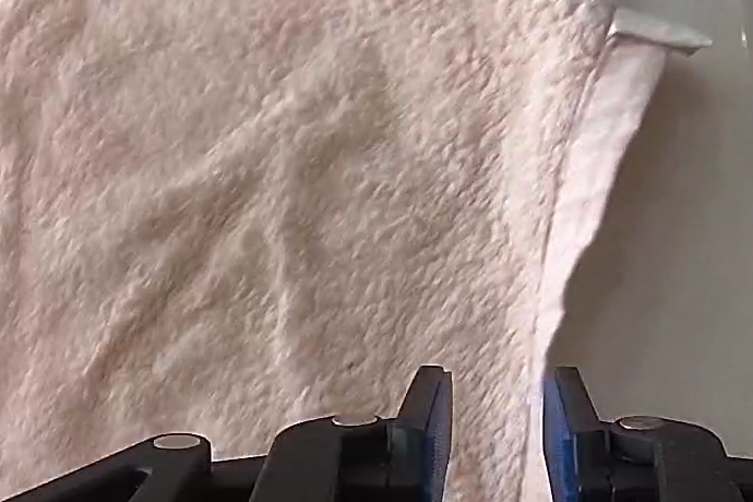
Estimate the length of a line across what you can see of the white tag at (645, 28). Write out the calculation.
Actual span ≈ 3.1 cm
Edge pixels: (611, 21), (710, 43)
Apparent span = sqrt((710 - 611)^2 + (43 - 21)^2) = 101 px
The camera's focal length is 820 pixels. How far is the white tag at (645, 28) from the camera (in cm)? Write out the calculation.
Distance from the camera = focal length * actual span / apparent span = 820 * 3.1 / 101 = 25.2 cm
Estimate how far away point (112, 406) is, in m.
0.215
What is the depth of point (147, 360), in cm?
22.0
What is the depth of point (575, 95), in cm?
23.1
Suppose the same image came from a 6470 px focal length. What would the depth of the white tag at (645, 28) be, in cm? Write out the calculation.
Distance from the camera = focal length * actual span / apparent span = 6470 * 3.1 / 101 = 198.6 cm
